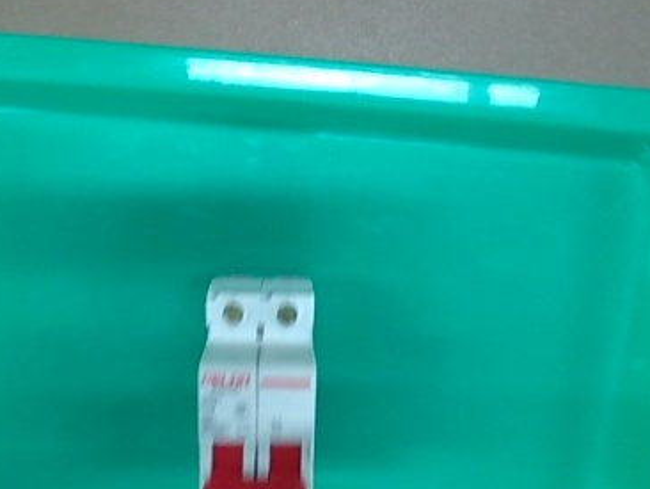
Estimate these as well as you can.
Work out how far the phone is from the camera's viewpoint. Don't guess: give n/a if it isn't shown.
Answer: n/a
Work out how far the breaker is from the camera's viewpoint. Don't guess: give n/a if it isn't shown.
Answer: 20.9 centimetres
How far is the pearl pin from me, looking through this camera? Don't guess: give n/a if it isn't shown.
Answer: n/a
